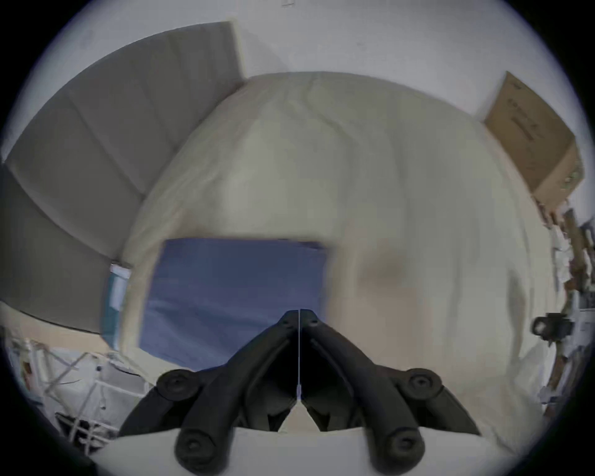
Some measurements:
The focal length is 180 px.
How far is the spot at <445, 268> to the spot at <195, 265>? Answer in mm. I'd say 361mm.
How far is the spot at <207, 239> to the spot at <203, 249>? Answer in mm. I'd say 15mm.
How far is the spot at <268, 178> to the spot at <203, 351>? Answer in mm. I'd say 264mm.
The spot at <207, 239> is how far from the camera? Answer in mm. Roughly 227mm.
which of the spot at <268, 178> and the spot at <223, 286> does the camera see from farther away Looks like the spot at <268, 178>.
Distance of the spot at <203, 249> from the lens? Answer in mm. That's 221mm.
